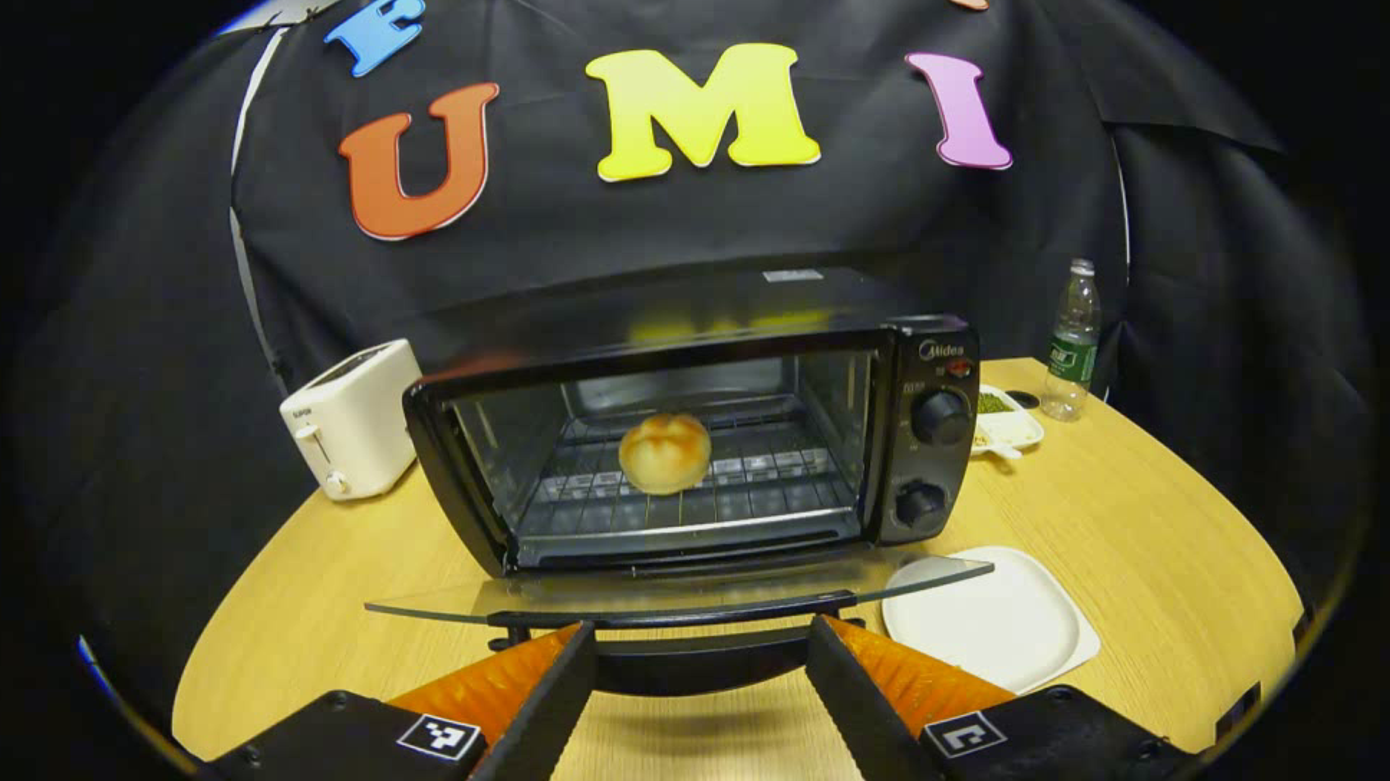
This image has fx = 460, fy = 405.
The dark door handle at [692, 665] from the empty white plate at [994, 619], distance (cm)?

21.7 centimetres.

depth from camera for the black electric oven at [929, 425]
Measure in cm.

22.4 centimetres.

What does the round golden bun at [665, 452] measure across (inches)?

2.5 inches.

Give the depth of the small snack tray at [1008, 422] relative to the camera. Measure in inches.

16.0 inches.

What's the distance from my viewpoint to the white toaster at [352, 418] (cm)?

38.7 centimetres.

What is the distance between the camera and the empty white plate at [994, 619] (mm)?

229 millimetres.

